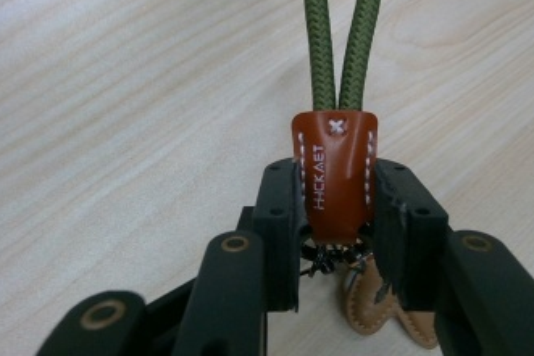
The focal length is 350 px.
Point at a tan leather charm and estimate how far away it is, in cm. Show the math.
Pixel: (333, 134)
Opposite edges: (334, 111), (334, 242)
Size in the image = 242 − 111 = 131 px
Physical size ≈ 3.3 cm
Depth = focal length × physical size / size in the image = 350 × 3.3 / 131 = 8.8 cm
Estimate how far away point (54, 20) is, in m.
0.141
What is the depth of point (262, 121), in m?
0.142
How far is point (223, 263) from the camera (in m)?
0.063
